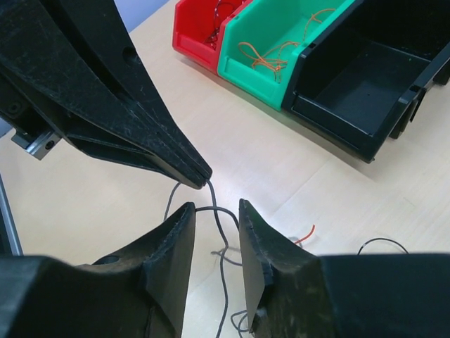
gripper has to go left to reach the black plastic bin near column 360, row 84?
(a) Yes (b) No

(b) No

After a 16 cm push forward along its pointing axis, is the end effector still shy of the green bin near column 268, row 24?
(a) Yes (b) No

(a) Yes

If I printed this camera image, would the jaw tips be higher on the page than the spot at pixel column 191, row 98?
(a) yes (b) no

(b) no

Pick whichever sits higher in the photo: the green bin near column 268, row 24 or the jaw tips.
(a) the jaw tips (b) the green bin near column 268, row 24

(b) the green bin near column 268, row 24

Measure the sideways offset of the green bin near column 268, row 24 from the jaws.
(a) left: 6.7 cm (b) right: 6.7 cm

(b) right: 6.7 cm

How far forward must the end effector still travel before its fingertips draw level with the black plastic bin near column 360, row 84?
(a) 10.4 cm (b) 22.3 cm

(b) 22.3 cm

